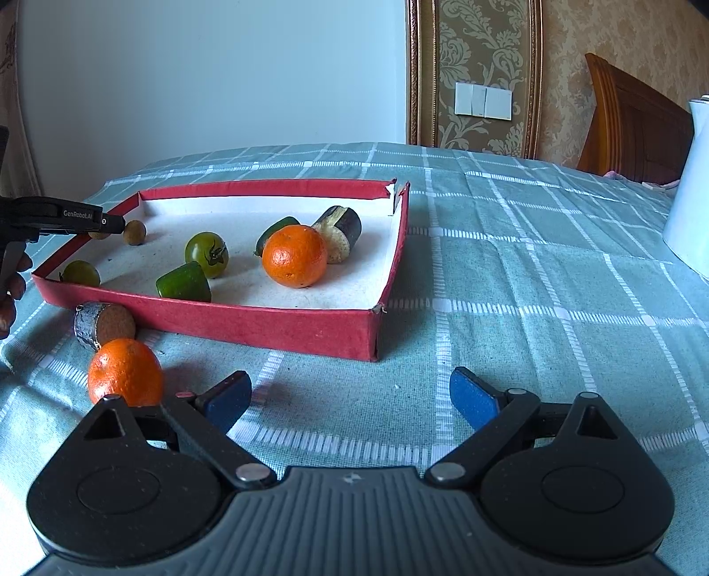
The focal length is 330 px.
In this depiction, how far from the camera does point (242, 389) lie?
120 mm

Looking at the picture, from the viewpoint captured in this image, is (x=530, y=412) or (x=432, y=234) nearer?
(x=530, y=412)

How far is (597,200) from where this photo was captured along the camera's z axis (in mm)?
393

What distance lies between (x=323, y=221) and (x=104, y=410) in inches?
7.54

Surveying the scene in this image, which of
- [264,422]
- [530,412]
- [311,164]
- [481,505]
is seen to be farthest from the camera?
[311,164]

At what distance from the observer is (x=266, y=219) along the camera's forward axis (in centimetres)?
31.1

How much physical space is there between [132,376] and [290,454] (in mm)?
80

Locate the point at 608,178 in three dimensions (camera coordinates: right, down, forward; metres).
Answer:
(0.554, -0.251, 0.525)

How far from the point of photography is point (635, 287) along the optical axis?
21.7cm

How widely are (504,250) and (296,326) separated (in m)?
0.195

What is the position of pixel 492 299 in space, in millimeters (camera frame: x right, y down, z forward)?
(95, 3, 210)

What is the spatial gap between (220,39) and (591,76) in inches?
44.85

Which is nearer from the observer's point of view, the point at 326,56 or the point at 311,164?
the point at 311,164

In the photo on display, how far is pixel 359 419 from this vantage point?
0.144m

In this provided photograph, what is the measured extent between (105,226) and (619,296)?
425 mm

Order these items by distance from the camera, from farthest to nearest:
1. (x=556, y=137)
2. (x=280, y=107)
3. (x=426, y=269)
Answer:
(x=556, y=137)
(x=280, y=107)
(x=426, y=269)

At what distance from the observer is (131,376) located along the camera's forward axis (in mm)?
125

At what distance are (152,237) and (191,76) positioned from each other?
0.684 m

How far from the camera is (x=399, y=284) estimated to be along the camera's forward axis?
8.92 inches

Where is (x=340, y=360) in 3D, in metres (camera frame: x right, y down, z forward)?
(-0.006, 0.035, 0.174)

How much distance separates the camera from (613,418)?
63 millimetres

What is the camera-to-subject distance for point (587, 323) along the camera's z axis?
7.34 inches

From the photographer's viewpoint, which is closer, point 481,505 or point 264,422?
point 481,505
